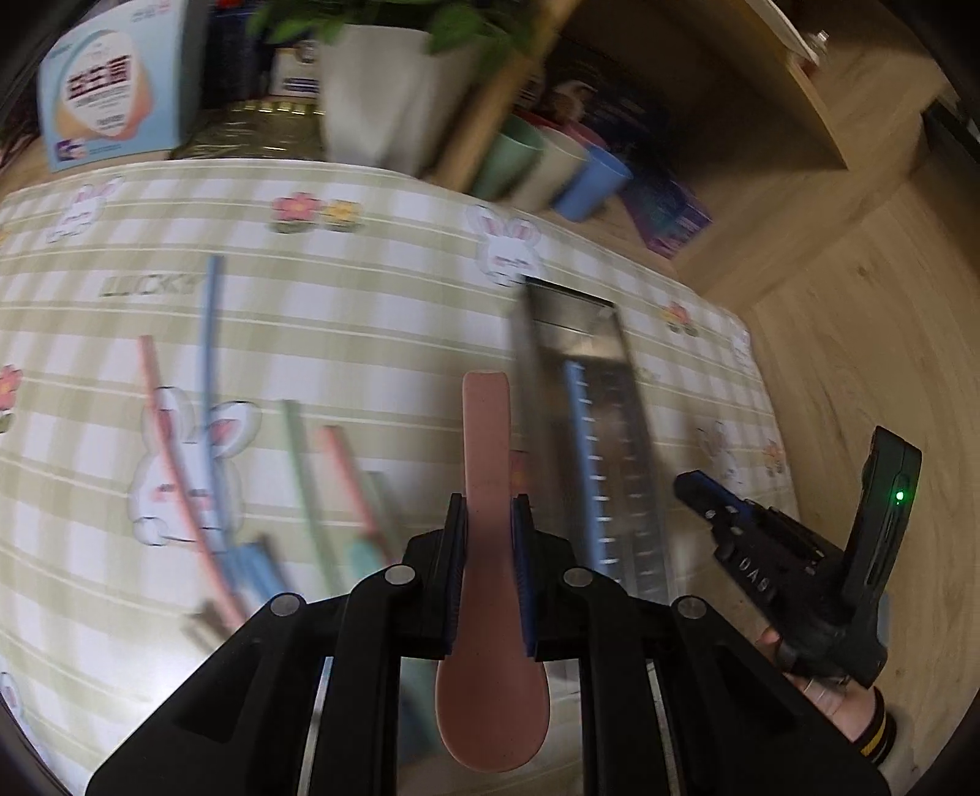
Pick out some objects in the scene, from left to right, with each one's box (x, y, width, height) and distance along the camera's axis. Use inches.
1. green chopstick: [280, 400, 63, 196], 6.9 in
2. pink chopstick: [318, 426, 76, 135], 8.1 in
3. green cup: [469, 115, 76, 86], 12.2 in
4. beige cup: [511, 127, 76, 85], 13.9 in
5. metal tray: [511, 278, 160, 325], 10.7 in
6. blue cup: [553, 145, 80, 77], 15.5 in

